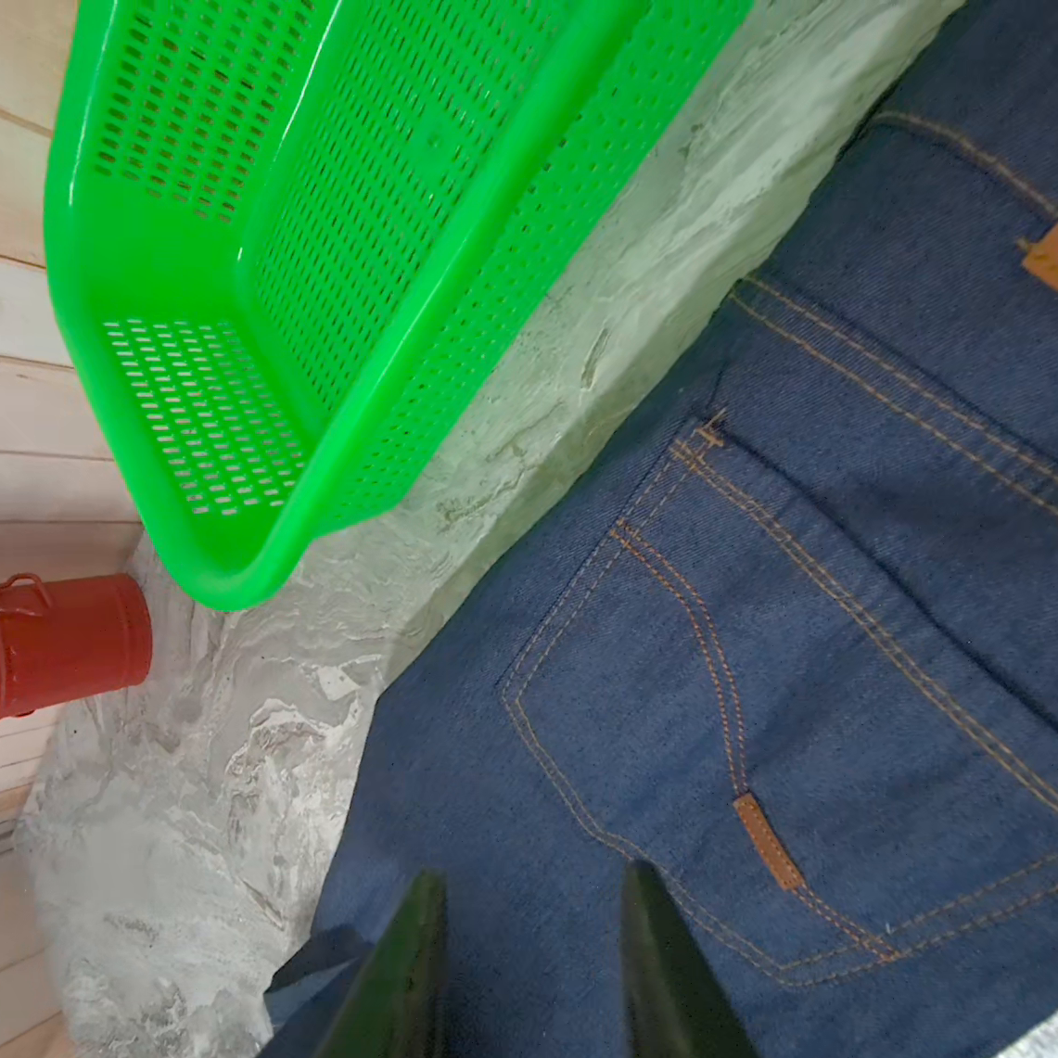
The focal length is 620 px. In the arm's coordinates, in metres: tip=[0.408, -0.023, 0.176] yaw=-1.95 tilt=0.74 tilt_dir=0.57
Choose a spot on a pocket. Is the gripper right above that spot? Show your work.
Pocket: at (757, 724)
Spot straight below the gripper: (765, 688)
Offset right in the picture ≈ -0.003 m
Offset up in the picture ≈ -0.013 m
Picture right, in the arm's axes = (cos(yaw), sin(yaw)) = (cos(-1.95), sin(-1.95)) = (-0.370, -0.929)
Picture up, in the arm's axes = (-sin(yaw), cos(yaw)) = (0.929, -0.370)
Move = offset right × picture right + offset up × picture up = -0.003 × (-0.370, -0.929) + (-0.013) × (0.929, -0.370) = (-0.011, 0.008) m
Target = tip + move = (0.408, -0.023) + (-0.011, 0.008) = (0.397, -0.015) m
Distance to move = √((-0.011)² + 0.008²) = 0.014 m
Lined up (within 0.02 m)? 0.014 < 0.02, so yes
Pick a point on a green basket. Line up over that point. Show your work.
Green basket: at (337, 183)
Spot straight below the gripper: (765, 688)
Offset right in the picture ≈ -0.228 m
Offset up in the picture ≈ 0.217 m
Picture right, in the arm's axes = (cos(yaw), sin(yaw)) = (cos(-1.95), sin(-1.95)) = (-0.370, -0.929)
Picture up, in the arm's axes = (-sin(yaw), cos(yaw)) = (0.929, -0.370)
Move = offset right × picture right + offset up × picture up = -0.228 × (-0.370, -0.929) + 0.217 × (0.929, -0.370) = (0.286, 0.132) m
Target = tip + move = (0.408, -0.023) + (0.286, 0.132) = (0.694, 0.109) m
Distance to move = √(0.286² + 0.132²) = 0.315 m
Lined up to begin with (within 0.02 m)? 0.315 ≥ 0.02, so no
